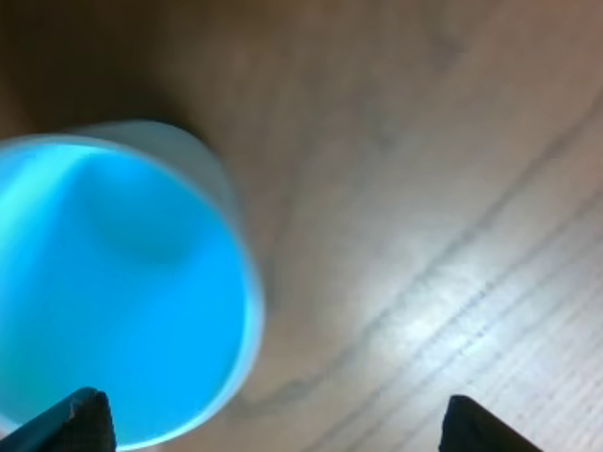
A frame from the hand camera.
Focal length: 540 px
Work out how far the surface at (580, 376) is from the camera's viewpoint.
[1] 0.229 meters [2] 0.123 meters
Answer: 1
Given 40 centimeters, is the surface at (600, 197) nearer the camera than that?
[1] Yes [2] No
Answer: 1
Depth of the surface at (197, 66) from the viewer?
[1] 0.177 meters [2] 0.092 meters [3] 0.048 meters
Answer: 1
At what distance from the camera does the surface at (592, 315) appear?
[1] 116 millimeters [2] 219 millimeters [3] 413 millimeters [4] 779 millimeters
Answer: 2
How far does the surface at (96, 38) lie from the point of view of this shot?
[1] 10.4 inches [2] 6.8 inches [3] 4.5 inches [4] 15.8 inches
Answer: 2
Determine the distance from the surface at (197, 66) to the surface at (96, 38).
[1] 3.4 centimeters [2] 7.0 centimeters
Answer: 1
